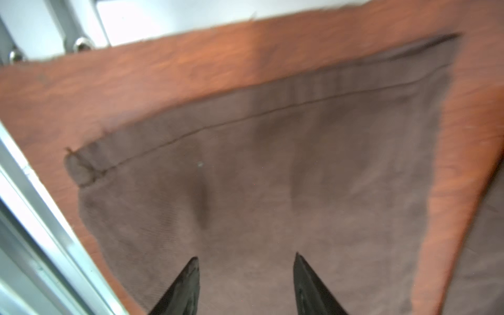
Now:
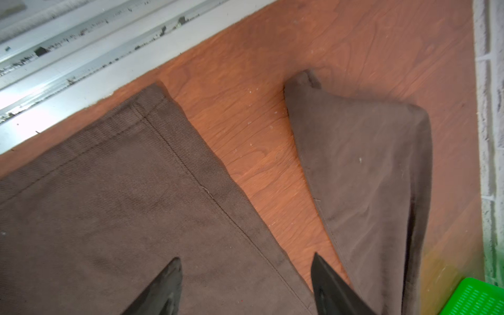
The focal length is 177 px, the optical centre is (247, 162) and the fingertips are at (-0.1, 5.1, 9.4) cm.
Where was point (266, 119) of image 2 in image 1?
[485, 131]
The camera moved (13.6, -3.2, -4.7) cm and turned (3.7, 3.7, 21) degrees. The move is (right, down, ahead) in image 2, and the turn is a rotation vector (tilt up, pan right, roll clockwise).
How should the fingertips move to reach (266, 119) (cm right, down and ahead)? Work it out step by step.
Match in image 1: (485, 131)
Lens distortion: small
Without the rotation = (485, 131) rotated by (-3.7, -3.7, -21) degrees = (429, 71)
Disparity in x = 429 - 266 = 163 px
Pixels from centre = 429 - 247 = 182 px
Depth = (focal length * move right - pixels from centre * move ahead) / disparity = (177 * 13.6 - 182 * (-4.7)) / 163 = (2407.2 - (-855.4)) / 163 = 3262.6 / 163 = 20.0 cm
Right of the camera ≈ 2.0 cm
Down from the camera ≈ -4.6 cm
Offset = (right, down, depth) - fingertips = (2.0, -4.6, 20.0) - (-0.1, 5.1, 9.4) = (2.1, -9.7, 10.6) cm
Would the fingertips close on that exact spot? no
